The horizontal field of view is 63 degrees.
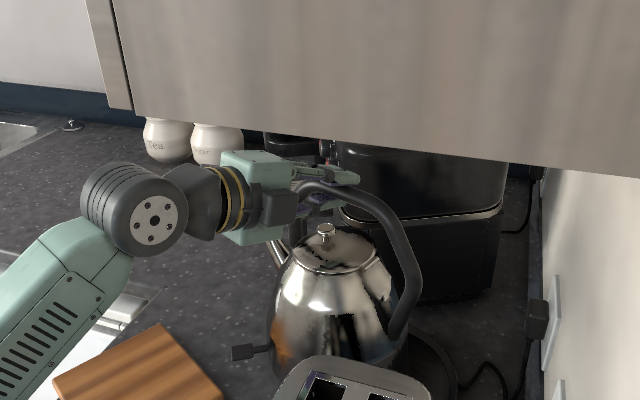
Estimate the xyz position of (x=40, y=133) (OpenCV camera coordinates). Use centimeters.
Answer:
(-84.3, -20.0, 157.6)

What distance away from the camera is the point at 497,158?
0.827 ft

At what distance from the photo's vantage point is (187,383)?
2.388ft

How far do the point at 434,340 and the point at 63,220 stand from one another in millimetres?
835

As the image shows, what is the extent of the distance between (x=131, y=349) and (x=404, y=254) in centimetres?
46.3

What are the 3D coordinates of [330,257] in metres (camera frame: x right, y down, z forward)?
(0.013, 0.068, 0.623)

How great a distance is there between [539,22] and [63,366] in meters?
1.191

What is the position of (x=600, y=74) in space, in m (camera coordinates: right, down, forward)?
(0.118, -0.053, 0.219)

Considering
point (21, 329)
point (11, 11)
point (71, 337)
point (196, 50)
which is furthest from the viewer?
point (11, 11)

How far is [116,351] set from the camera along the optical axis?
30.79 inches

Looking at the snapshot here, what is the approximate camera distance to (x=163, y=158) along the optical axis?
4.479 ft

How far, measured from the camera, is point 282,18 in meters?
0.255

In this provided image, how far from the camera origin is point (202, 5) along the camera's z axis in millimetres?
266

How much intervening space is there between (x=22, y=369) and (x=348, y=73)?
324 millimetres

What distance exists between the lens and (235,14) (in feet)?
0.861

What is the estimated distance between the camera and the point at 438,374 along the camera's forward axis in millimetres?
738

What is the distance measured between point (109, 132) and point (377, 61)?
1.491 m

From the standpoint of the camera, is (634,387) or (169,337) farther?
(169,337)

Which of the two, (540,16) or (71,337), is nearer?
(540,16)

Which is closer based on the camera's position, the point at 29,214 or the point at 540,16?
the point at 540,16

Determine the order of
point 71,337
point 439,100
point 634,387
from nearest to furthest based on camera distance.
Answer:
point 439,100 → point 634,387 → point 71,337

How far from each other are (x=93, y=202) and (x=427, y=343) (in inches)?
21.56

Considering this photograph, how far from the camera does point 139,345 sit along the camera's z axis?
792 mm
